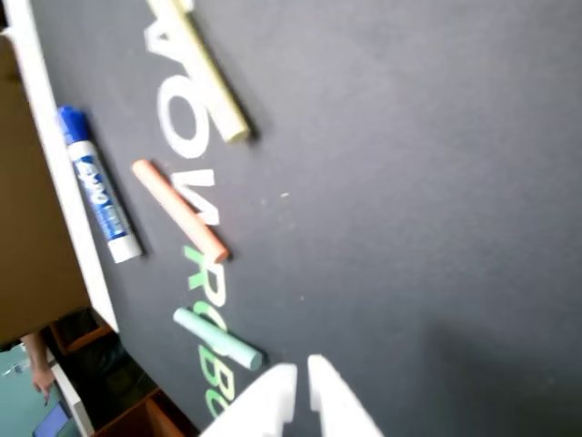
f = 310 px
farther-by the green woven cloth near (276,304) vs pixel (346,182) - not in this picture
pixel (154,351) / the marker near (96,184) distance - 17.5 cm
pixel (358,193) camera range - 10.6 cm
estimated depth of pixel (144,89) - 17.1 cm
